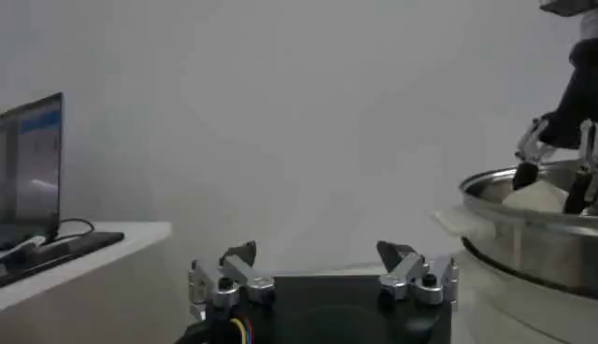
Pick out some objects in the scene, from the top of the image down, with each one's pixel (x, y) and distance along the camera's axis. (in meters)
black laptop: [31, 133]; 0.666 m
stainless steel steamer pot: [559, 251]; 0.274 m
white electric cooker: [527, 277]; 0.300 m

